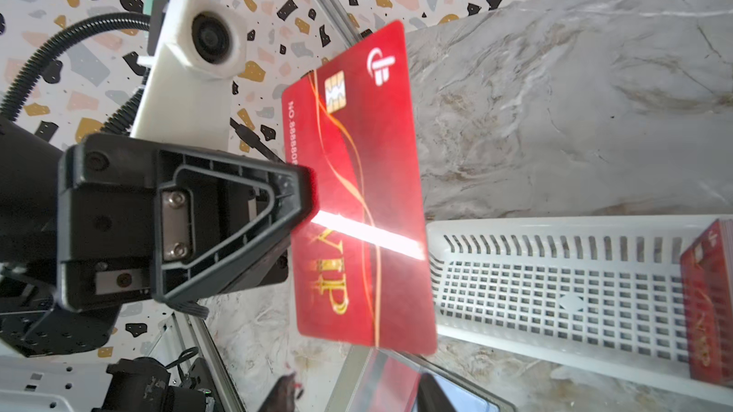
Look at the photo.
Would you say the card at (360,251) is less than 30 millimetres from the gripper's fingertips? Yes or no?
No.
State the lateral offset of the white perforated basket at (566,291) with respect to the gripper tips. Measure in millimeters. Leave out the unit. Count left as positive.
-178
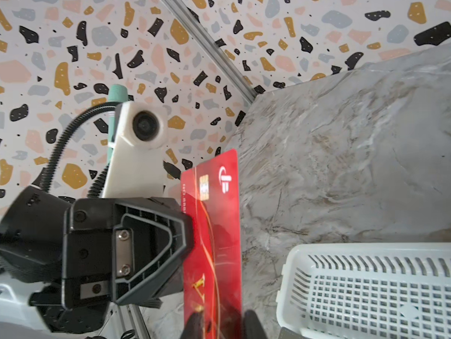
Would you say the white perforated basket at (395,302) is less than 100 millimetres from the gripper's fingertips? Yes or no?
No.
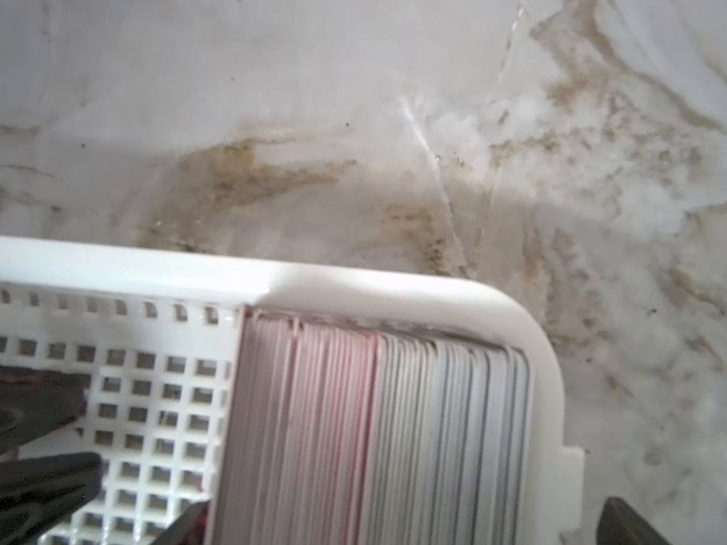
Would you say the white perforated basket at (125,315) is less than 230 millimetres from the gripper's fingertips? Yes or no?
Yes.
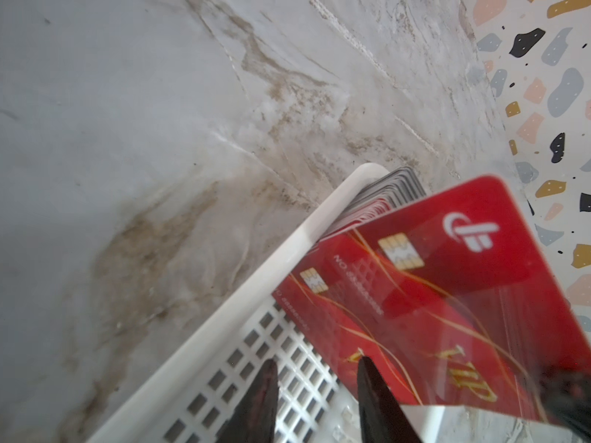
Would you say the white basket at (180,412) is less than 80 millimetres from the gripper's fingertips? Yes or no?
Yes.
